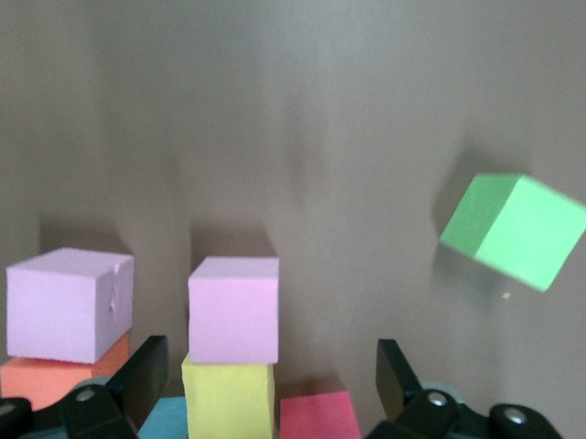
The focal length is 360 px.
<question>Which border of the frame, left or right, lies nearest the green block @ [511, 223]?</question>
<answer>Right.</answer>
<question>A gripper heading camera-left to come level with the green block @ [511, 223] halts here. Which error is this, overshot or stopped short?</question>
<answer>Overshot.</answer>
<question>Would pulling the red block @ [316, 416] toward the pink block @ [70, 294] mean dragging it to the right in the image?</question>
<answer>No.</answer>
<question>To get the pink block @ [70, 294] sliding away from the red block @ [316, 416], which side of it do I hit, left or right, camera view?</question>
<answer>Right.</answer>
